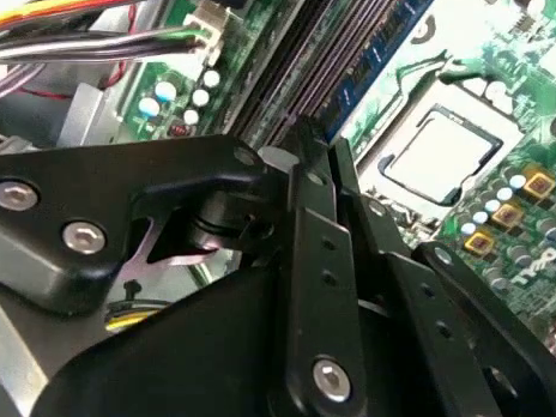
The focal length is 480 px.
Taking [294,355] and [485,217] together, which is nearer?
[294,355]

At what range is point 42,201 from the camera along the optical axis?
0.250ft

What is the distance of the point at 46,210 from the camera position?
0.075m

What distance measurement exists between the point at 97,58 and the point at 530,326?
24.5cm

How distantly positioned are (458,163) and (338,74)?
6.3 cm

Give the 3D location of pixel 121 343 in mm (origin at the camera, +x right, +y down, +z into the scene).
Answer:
(-22, 19, 67)

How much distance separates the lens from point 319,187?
12.4cm

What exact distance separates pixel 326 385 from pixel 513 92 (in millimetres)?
157

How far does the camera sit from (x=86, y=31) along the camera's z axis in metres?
0.125

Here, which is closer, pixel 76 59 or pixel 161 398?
pixel 161 398

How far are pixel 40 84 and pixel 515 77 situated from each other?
19.3cm

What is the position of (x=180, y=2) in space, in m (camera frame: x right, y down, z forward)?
(-0.034, -0.072, 0.162)

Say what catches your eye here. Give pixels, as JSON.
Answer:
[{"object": "bundled cables", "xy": [79, 29]}]

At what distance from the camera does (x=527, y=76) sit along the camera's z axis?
17.5cm

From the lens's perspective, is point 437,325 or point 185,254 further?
point 185,254

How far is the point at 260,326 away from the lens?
8.0cm

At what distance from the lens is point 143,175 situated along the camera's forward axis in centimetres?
9.3

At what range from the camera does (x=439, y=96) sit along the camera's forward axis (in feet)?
0.582
